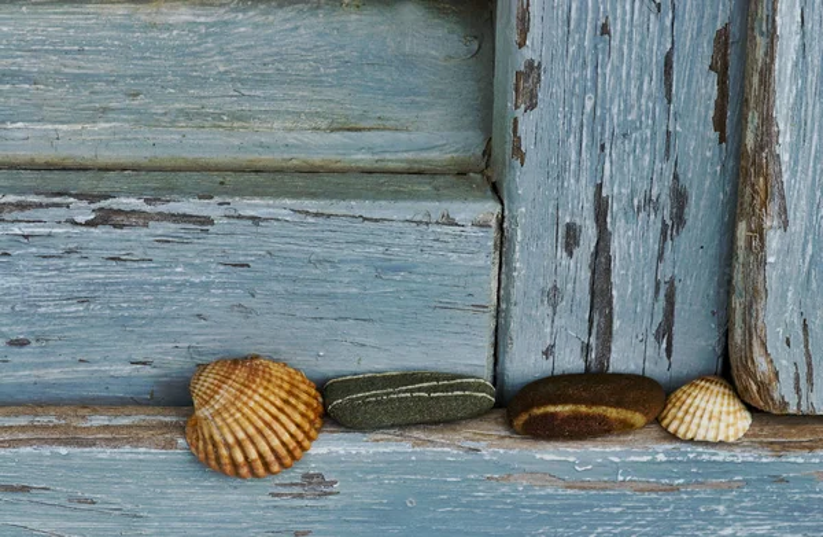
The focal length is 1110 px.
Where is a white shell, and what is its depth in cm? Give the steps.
Location: (705, 412)
Edges: (663, 409), (750, 415)
Size in pixels = sqrt((750 - 663)^2 + (415 - 409)^2) = 87 px
Physical size: about 3.2 cm
Depth = focal length * physical size / size in pixels = 1110 * 3.2 / 87 = 40.8 cm
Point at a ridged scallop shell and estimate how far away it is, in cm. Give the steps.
Location: (251, 416)
Edges: (188, 420), (321, 411)
Size in pixels = sqrt((321 - 188)^2 + (420 - 411)^2) = 133 px
Physical size: about 4.8 cm
Depth = focal length * physical size / size in pixels = 1110 * 4.8 / 133 = 40.1 cm
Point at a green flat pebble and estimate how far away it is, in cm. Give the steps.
Location: (405, 398)
Edges: (325, 401), (493, 396)
Size in pixels = sqrt((493 - 325)^2 + (401 - 396)^2) = 168 px
Physical size: about 6.1 cm
Depth = focal length * physical size / size in pixels = 1110 * 6.1 / 168 = 40.3 cm
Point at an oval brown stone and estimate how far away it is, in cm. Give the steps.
Location: (585, 405)
Edges: (508, 412), (664, 397)
Size in pixels = sqrt((664 - 508)^2 + (412 - 397)^2) = 157 px
Physical size: about 5.7 cm
Depth = focal length * physical size / size in pixels = 1110 * 5.7 / 157 = 40.3 cm
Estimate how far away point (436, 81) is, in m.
0.406
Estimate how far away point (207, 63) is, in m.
0.402
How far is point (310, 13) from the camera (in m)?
0.400
